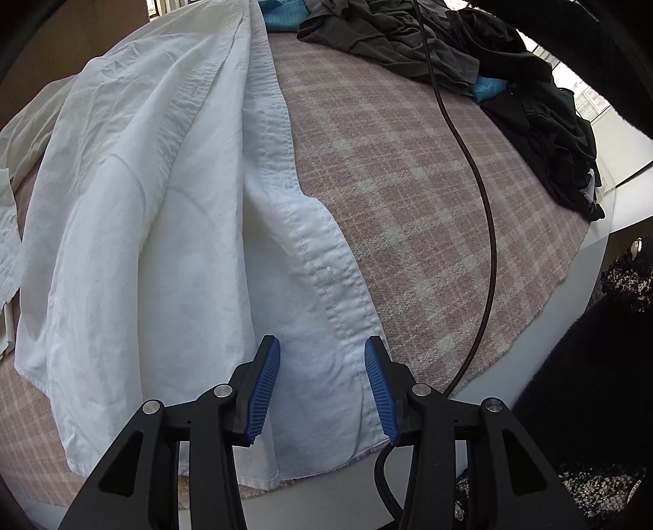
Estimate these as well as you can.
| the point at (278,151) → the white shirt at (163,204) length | 85mm |
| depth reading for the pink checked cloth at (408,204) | 168mm |
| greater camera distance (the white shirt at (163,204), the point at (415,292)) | the point at (415,292) |
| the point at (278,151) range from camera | 158mm |
